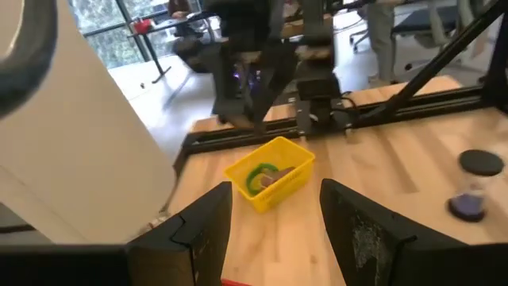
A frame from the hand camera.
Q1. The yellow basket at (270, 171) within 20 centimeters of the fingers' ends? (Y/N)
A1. N

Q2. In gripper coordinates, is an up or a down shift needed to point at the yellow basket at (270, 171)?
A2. down

